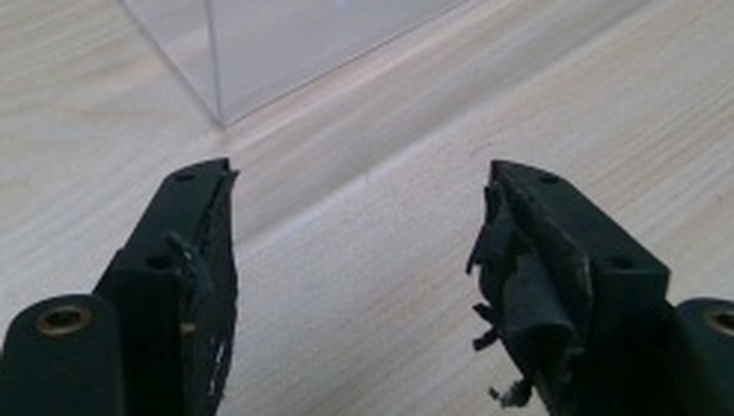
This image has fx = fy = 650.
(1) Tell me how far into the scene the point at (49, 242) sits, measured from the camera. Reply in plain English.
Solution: The point at (49, 242) sits 15.1 cm from the camera.
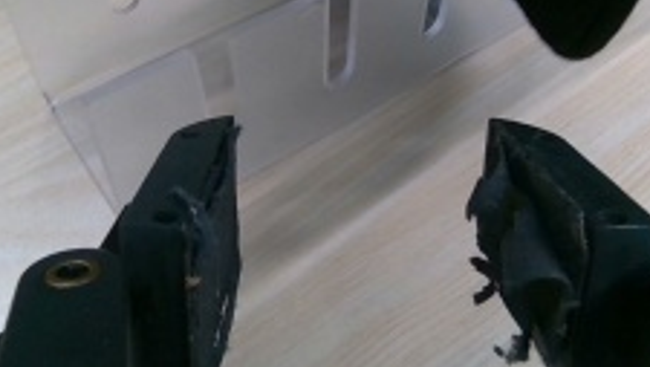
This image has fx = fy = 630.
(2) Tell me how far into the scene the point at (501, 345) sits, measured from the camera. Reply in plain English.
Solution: The point at (501, 345) sits 18.5 cm from the camera.
